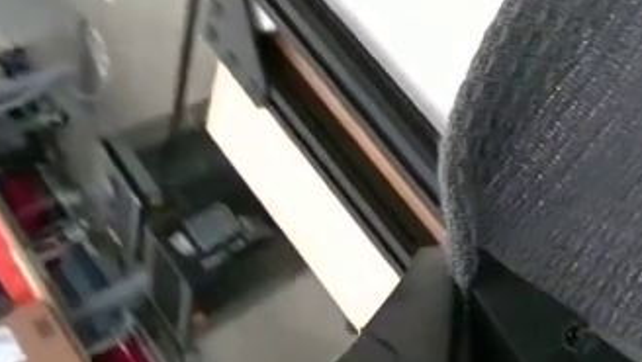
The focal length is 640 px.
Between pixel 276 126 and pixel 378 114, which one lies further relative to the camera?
pixel 276 126

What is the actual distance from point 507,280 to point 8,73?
4370 millimetres

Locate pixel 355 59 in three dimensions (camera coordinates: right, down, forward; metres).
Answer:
(0.017, -0.057, 0.299)

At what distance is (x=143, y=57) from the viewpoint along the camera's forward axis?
2.771 meters

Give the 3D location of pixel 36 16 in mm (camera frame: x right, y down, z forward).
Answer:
(-1542, -902, 3657)

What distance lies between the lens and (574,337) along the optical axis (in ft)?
0.231

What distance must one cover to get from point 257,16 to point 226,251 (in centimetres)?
160.1

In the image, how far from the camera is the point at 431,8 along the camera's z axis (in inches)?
10.16

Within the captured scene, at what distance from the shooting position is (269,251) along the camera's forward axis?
2.000 metres

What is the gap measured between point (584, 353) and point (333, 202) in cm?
29.9

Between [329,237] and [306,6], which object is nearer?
[306,6]

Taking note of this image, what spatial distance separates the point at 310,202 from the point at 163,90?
2483 mm

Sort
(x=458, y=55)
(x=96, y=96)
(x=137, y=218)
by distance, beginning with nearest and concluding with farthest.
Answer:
(x=458, y=55) < (x=137, y=218) < (x=96, y=96)

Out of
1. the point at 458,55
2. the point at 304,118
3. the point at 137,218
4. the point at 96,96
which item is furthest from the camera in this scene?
the point at 96,96

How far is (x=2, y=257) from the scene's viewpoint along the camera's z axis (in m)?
2.559

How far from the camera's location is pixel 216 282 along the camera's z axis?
6.326 feet

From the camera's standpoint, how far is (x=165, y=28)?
2.507 meters

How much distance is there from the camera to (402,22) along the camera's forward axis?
0.275 meters

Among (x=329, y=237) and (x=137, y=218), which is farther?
(x=137, y=218)

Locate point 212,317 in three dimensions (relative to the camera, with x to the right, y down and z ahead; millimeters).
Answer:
(-339, 438, 2084)

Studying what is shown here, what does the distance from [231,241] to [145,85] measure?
1256 mm

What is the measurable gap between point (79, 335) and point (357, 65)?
2.455 m

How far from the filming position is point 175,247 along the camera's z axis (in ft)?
6.096
